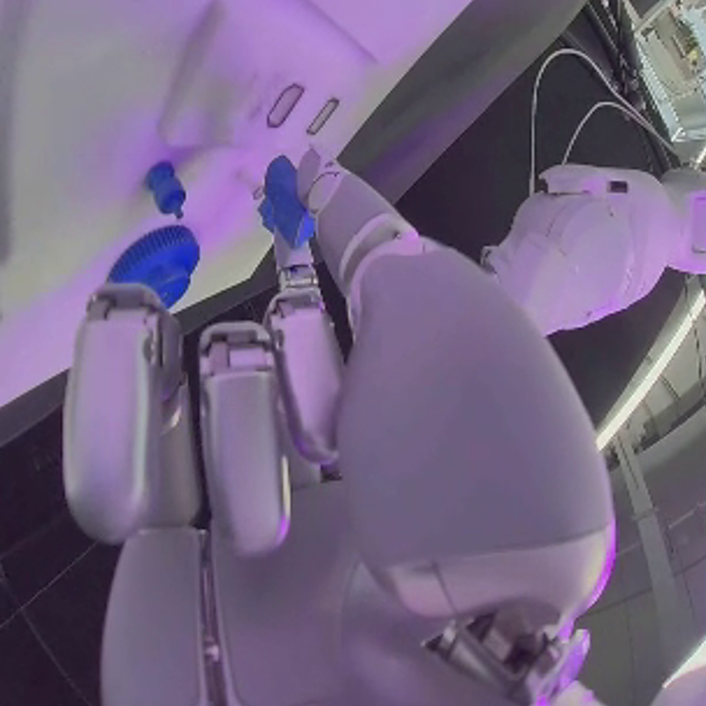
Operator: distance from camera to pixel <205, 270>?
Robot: approximately 23.9 centimetres
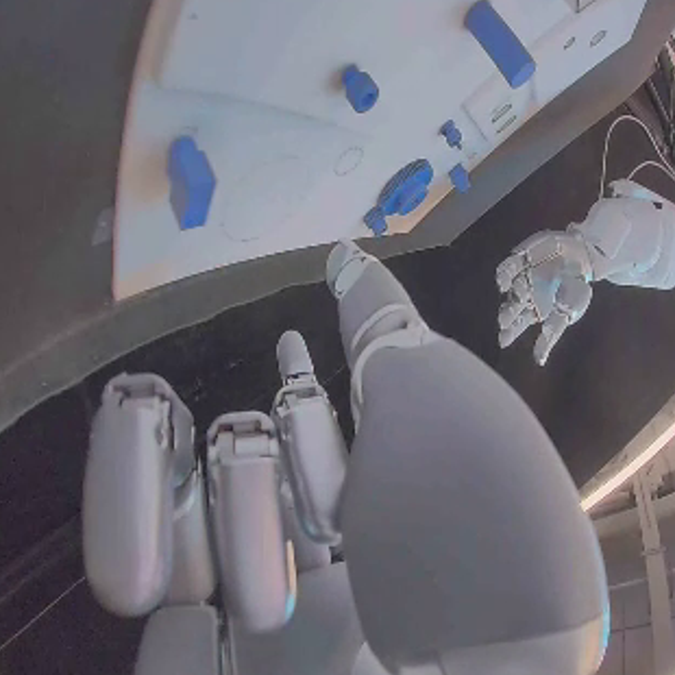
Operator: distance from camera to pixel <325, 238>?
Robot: approximately 28.3 centimetres
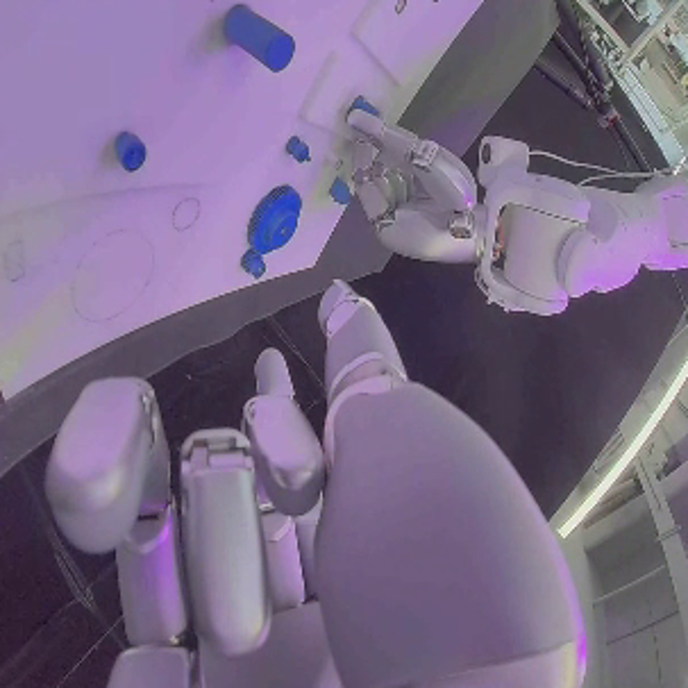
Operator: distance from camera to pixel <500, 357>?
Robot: approximately 96.2 centimetres
